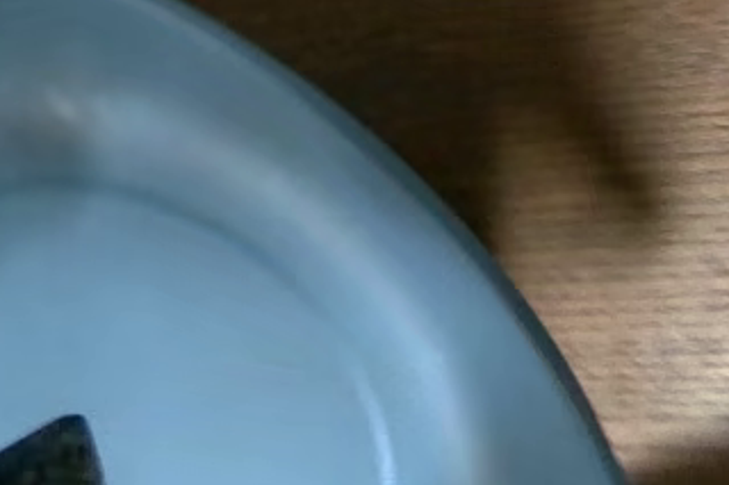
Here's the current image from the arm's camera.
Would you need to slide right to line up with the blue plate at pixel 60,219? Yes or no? no
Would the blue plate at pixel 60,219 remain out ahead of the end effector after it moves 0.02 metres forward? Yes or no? yes
